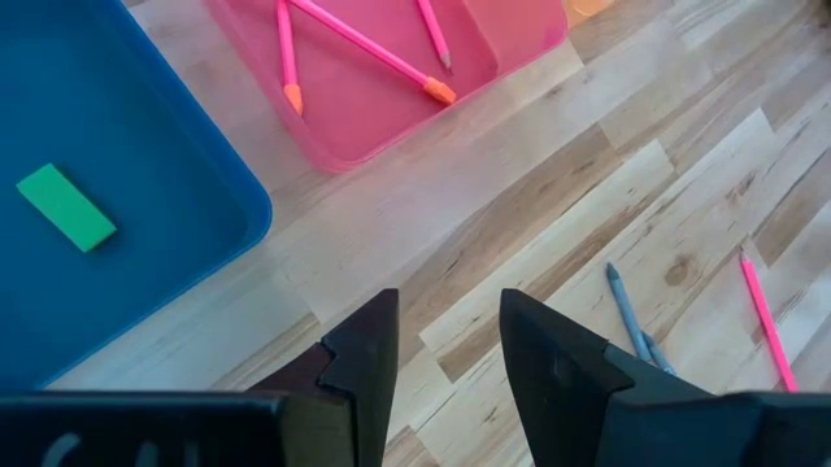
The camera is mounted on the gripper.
Operator: If the green eraser were slid straight up to the top edge of the photo, would it still be in the left half?
Robot: yes
Operator: As the camera sees it, are both 'the gripper isn't left of the green eraser' and 'the green eraser isn't right of the gripper' true?
Robot: yes
